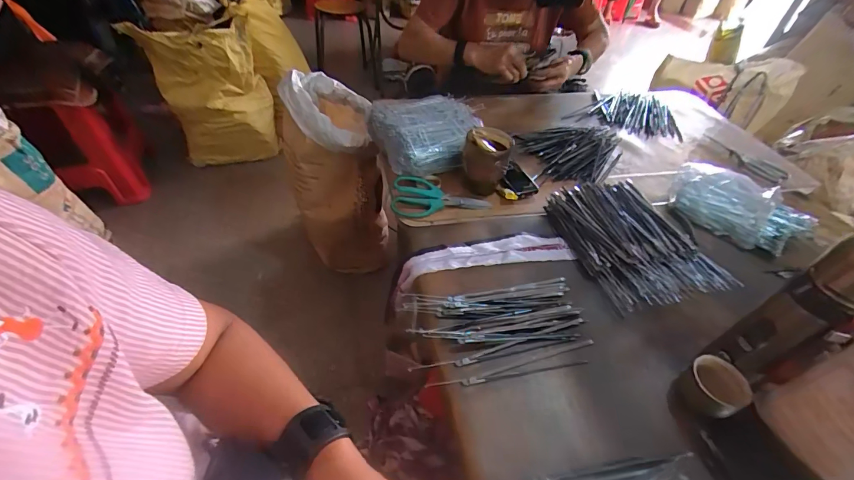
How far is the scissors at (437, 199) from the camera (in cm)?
69.4
